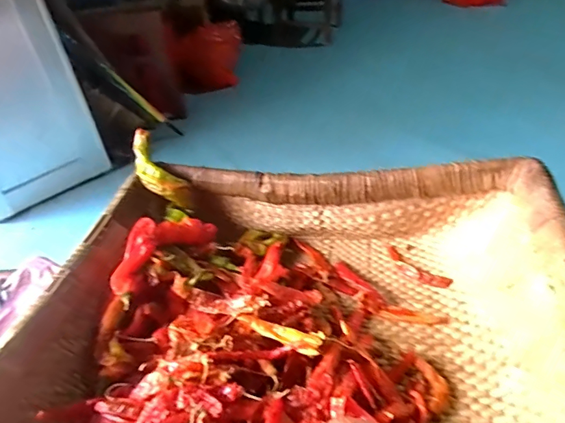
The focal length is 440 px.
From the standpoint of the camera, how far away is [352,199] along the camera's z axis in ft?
2.02

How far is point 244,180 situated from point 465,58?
6.786 ft

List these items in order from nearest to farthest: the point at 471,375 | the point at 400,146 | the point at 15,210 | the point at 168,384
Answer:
the point at 168,384 → the point at 471,375 → the point at 15,210 → the point at 400,146

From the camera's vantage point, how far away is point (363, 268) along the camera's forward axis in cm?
62.4

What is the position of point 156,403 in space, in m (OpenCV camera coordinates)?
(-0.117, 0.179, 0.414)

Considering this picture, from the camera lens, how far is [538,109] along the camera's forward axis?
7.089 ft

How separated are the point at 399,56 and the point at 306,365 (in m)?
2.21

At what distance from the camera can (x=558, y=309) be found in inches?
17.05

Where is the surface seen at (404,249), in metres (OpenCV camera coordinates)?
(0.175, 0.055, 0.638)

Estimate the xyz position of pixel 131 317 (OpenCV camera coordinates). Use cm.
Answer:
(-18.0, 12.7, 52.9)

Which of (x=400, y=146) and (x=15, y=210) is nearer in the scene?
(x=15, y=210)

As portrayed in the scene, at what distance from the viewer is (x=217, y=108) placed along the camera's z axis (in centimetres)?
196.7

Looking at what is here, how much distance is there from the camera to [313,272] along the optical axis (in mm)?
615

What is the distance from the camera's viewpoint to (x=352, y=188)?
1.982ft

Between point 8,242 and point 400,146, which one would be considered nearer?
point 8,242

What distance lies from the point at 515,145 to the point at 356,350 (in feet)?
6.70

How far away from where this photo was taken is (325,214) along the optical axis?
0.64m

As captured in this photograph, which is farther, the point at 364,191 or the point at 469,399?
the point at 364,191

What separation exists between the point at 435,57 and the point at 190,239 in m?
2.11

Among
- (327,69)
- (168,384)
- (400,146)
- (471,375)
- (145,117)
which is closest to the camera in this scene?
(168,384)

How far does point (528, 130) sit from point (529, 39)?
51.4 cm

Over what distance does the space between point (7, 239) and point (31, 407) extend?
4.052 feet

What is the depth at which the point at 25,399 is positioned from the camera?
44.7 cm
